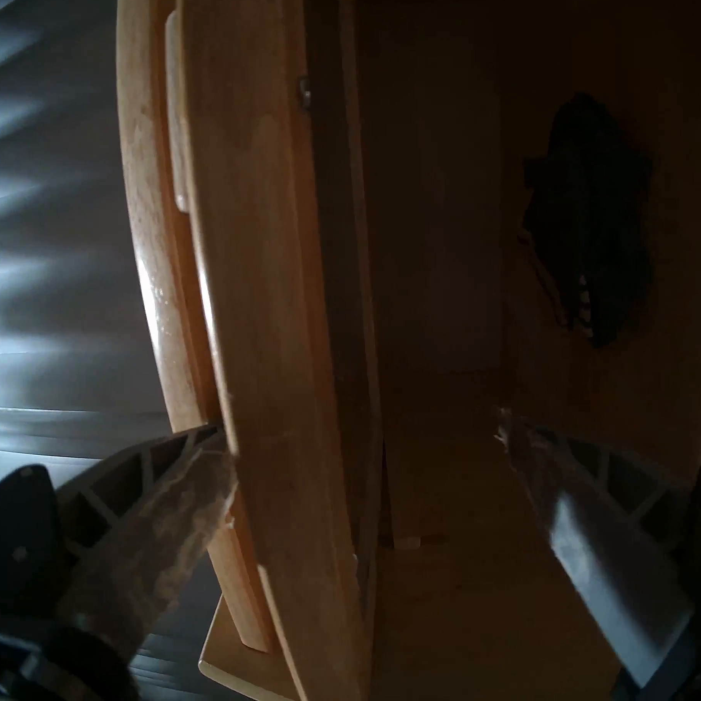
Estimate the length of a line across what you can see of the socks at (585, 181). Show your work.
Actual span ≈ 13.3 cm
Edge pixels: (585, 93), (585, 337)
Apparent span = 337 - 93 = 244 px
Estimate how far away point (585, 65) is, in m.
0.206
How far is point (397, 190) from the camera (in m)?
0.358
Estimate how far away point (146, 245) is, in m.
0.095
